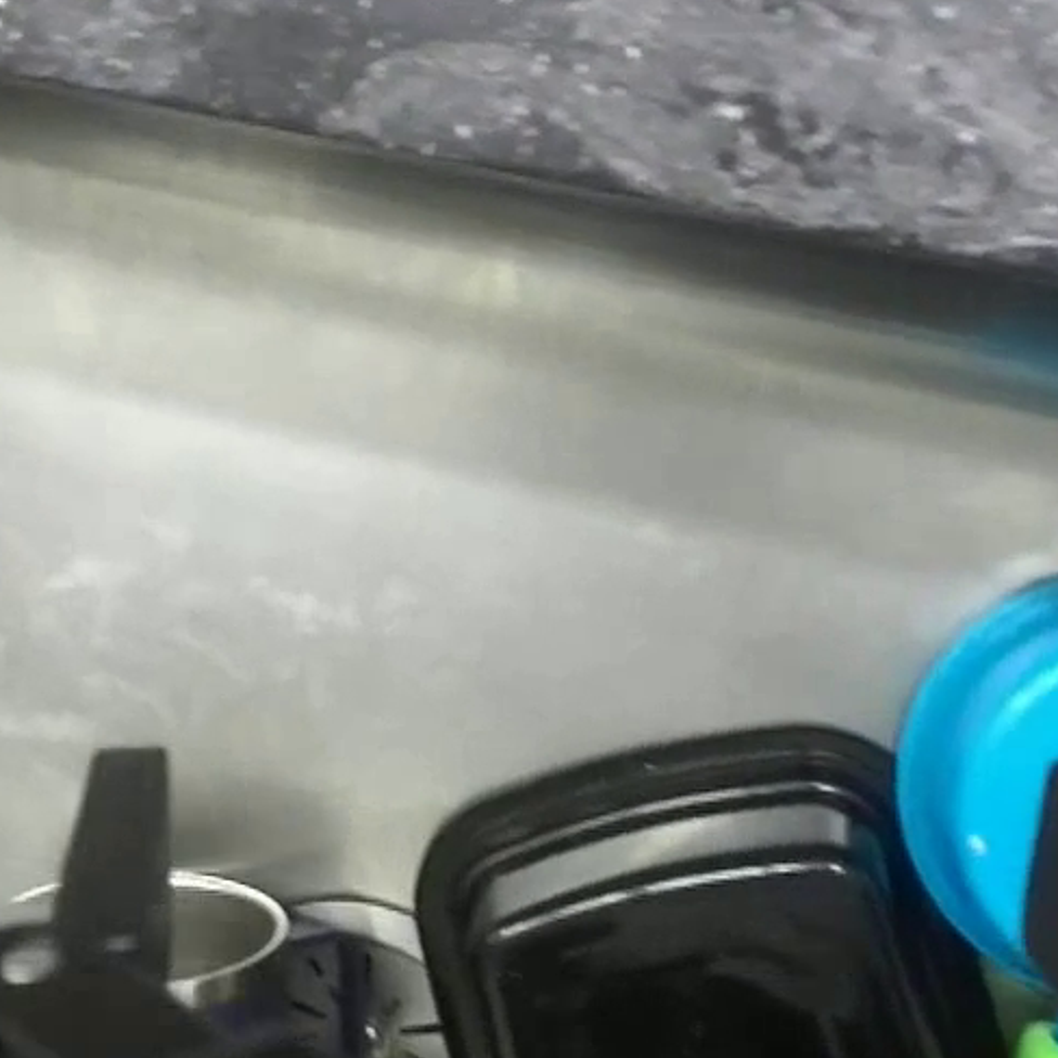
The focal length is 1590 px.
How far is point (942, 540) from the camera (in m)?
0.41
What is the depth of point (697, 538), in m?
0.42
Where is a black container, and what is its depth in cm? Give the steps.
Location: (705, 970)
Endpoints: (426, 961), (950, 932)
Size in pixels = sqrt((950 - 426)**2 + (961 - 932)**2) = 525 px
True size ~ 13.7 cm
Depth = focal length * true size / size in pixels = 1590 * 13.7 / 525 = 41.5 cm
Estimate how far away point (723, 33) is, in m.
0.27
